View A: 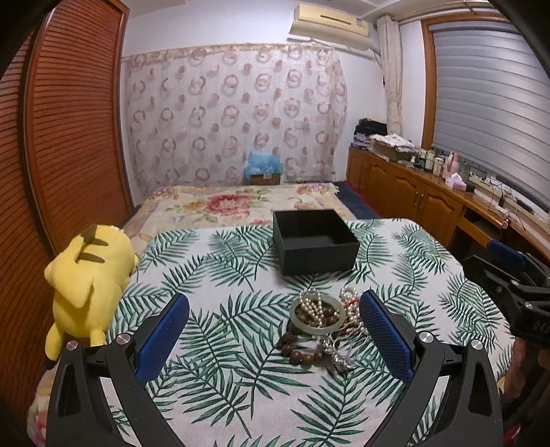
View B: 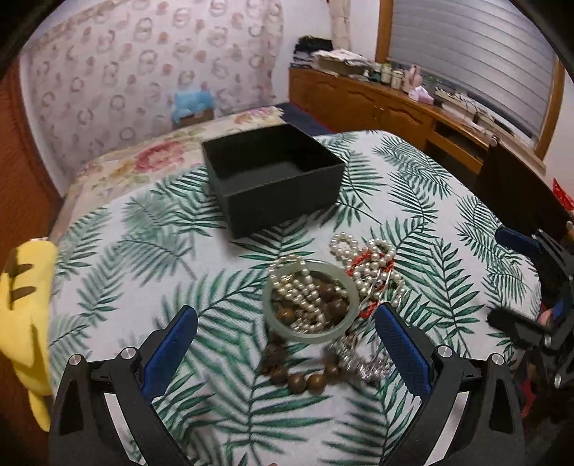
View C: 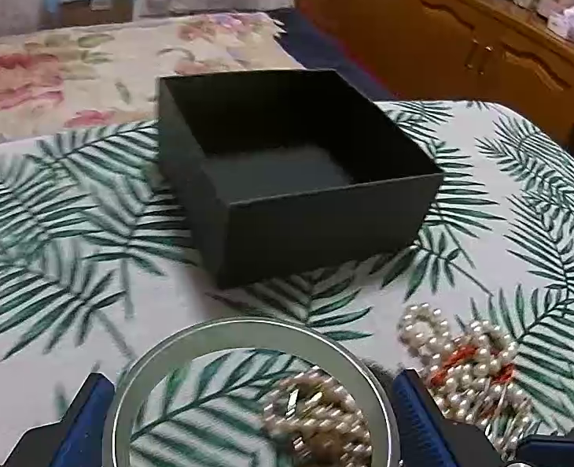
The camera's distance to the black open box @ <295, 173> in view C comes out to 0.3 m.
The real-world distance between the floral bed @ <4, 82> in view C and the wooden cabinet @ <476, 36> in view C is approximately 1.4 m.
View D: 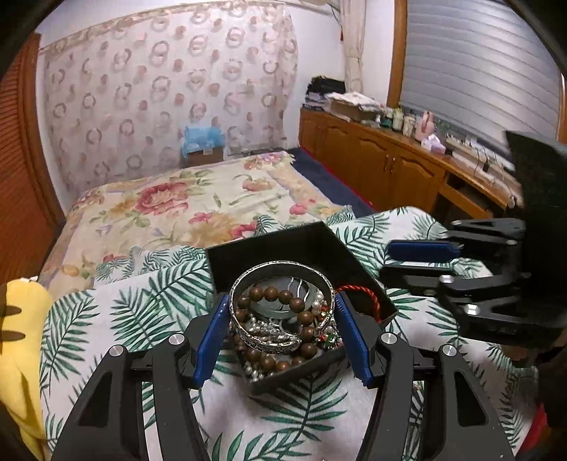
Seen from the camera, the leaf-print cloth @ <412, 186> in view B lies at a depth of 0.3 m.
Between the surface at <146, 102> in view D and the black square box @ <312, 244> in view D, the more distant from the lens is the surface at <146, 102> in view D.
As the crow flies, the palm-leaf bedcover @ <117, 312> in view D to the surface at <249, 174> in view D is 1.0 m.
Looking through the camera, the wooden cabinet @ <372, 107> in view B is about 1.2 m away.
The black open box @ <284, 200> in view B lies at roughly 0.2 m from the camera.
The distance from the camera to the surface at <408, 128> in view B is 1.1 m.
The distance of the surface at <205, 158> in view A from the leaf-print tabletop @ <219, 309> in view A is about 2.0 m.
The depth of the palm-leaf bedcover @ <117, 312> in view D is 0.2 m.
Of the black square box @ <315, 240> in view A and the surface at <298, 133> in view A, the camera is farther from the surface at <298, 133> in view A.
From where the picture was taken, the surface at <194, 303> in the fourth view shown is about 0.2 m away.
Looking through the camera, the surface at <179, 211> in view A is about 1.1 m away.
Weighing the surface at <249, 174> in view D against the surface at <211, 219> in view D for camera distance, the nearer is the surface at <211, 219> in view D.
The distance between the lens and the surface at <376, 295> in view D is 0.2 m.
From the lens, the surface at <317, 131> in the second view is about 1.0 m away.
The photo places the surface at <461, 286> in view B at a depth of 0.2 m.
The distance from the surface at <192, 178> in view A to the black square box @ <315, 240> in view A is 2.0 m.
